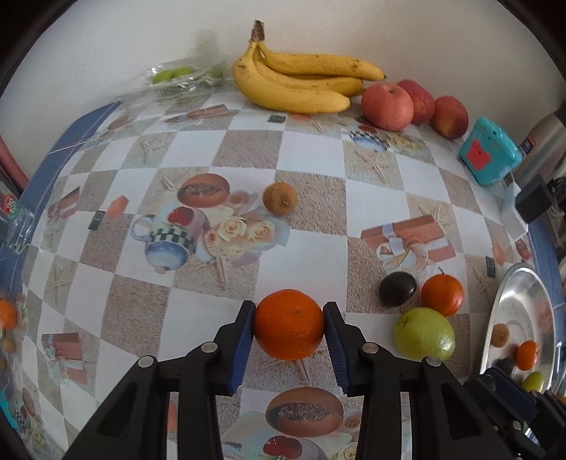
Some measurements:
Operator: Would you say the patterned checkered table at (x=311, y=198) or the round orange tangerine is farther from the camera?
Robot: The patterned checkered table
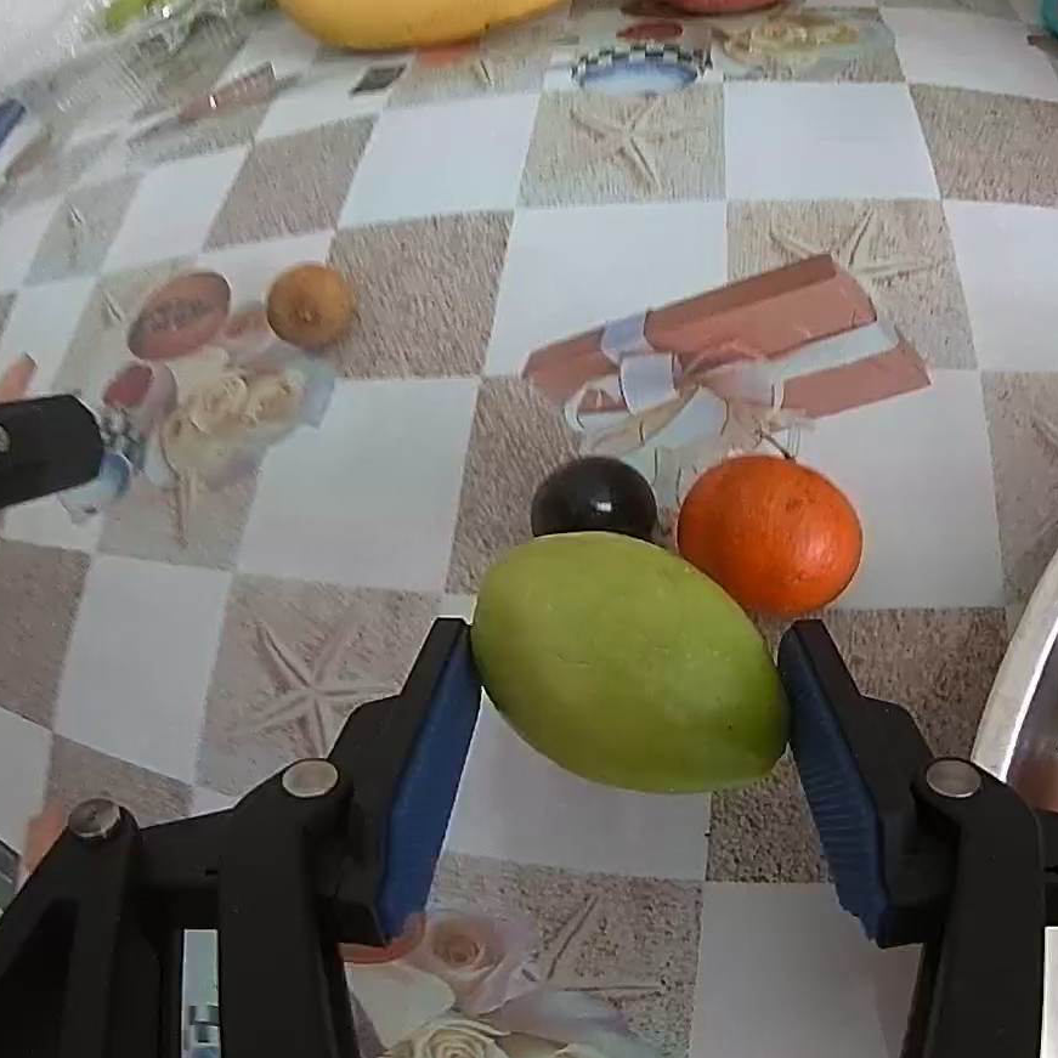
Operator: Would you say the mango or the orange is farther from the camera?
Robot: The orange
